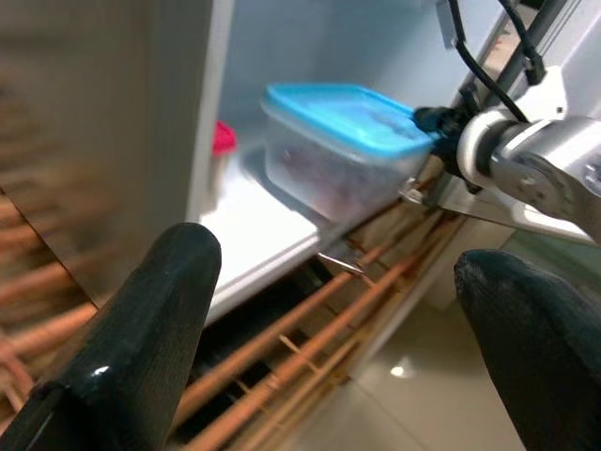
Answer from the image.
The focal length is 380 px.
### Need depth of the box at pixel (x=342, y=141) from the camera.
Looks like 272 mm.

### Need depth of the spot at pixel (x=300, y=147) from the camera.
Looks like 306 mm.

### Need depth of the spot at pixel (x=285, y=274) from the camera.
Looks like 356 mm.

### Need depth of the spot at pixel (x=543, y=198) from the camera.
Looks like 261 mm.

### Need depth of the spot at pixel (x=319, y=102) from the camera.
Looks like 343 mm.

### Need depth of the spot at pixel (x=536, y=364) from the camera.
Looks like 69 mm.

